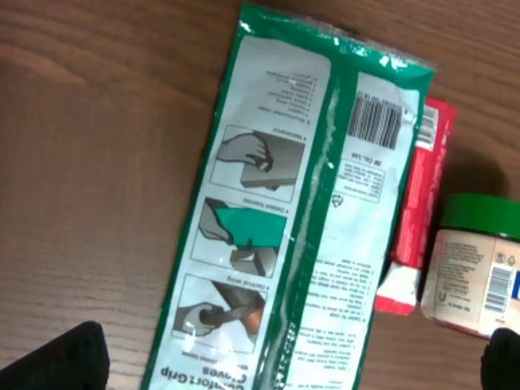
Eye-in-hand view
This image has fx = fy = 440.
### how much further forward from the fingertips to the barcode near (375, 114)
21.5 centimetres

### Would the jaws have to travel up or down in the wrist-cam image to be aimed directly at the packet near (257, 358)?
Down

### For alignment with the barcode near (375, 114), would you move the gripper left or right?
Right

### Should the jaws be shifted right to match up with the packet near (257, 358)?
No

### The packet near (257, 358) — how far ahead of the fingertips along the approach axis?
12.3 centimetres

